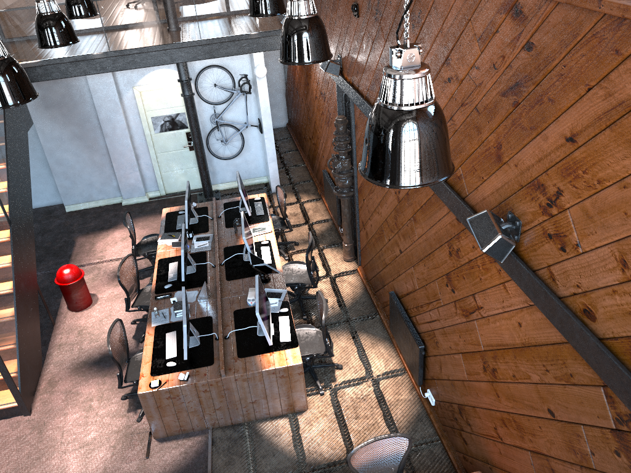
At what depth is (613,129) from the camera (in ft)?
8.15

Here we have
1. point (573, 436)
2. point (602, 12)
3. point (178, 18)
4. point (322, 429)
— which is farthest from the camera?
point (178, 18)

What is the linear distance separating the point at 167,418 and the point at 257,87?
6.08 m

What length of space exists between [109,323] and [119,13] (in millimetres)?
4535

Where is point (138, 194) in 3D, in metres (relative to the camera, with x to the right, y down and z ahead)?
(-3.54, -0.85, 10.95)

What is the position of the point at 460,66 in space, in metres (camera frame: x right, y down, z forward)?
(1.03, -1.21, 3.88)

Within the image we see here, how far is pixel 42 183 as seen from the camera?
10958mm

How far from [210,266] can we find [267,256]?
0.79m

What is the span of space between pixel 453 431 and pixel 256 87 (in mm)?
6947

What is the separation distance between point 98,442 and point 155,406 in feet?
3.00

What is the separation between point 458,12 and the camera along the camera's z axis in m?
3.76

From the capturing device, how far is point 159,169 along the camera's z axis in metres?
10.9

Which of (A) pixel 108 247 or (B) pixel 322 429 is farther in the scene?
(A) pixel 108 247

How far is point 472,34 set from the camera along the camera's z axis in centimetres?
363

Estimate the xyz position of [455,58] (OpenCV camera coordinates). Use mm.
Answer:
(1009, -1280, 3934)

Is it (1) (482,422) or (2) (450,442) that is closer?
(1) (482,422)

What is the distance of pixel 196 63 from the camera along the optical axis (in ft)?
32.5

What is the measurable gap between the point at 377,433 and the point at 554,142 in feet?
13.1

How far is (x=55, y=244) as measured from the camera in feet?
32.3

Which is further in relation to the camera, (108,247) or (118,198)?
(118,198)

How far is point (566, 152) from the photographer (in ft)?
9.38

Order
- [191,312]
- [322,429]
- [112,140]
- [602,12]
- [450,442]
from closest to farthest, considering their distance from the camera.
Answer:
[602,12] < [450,442] < [322,429] < [191,312] < [112,140]

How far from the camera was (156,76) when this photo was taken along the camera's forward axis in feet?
32.9
